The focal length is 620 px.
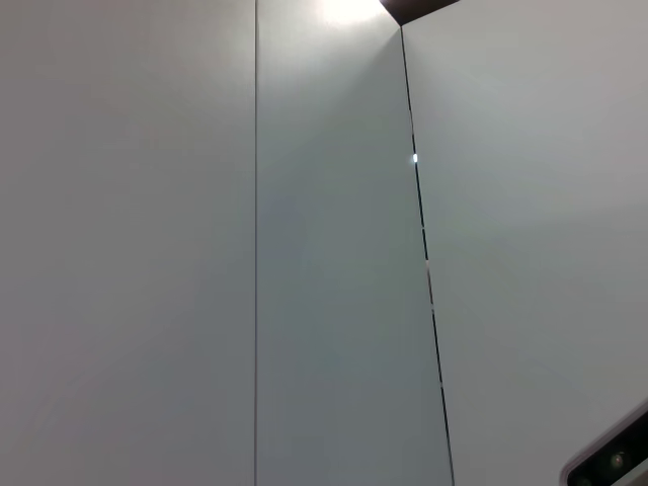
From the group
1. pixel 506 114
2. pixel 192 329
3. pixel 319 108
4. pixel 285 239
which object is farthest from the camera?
pixel 506 114

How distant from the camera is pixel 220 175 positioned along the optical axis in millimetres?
569

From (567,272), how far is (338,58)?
1.399ft

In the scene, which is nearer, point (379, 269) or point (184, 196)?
point (184, 196)

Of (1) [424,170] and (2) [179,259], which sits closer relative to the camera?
(2) [179,259]

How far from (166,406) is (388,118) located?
0.637 meters

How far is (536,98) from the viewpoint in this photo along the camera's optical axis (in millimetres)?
916

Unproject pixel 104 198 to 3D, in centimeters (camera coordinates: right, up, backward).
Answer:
(-15.3, 3.4, -44.7)

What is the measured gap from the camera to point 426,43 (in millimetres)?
1066

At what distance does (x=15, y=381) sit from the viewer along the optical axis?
1.183ft

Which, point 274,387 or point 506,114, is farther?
point 506,114

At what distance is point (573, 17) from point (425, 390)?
0.584m

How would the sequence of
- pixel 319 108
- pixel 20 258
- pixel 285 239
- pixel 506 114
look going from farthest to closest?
pixel 506 114
pixel 319 108
pixel 285 239
pixel 20 258

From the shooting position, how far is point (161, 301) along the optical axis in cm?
47.0

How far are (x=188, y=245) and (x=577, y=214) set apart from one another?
566 millimetres

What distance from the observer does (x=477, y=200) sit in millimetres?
932

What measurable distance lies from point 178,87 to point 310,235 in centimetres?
21.9

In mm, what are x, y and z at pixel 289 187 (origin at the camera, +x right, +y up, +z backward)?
(-31, 63, -667)

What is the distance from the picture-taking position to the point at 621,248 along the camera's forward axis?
802 millimetres

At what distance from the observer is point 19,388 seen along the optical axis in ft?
1.185

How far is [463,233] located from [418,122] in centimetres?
22.0

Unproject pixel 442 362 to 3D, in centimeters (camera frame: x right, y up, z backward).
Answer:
(18.4, -17.2, -90.5)

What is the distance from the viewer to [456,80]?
1010mm
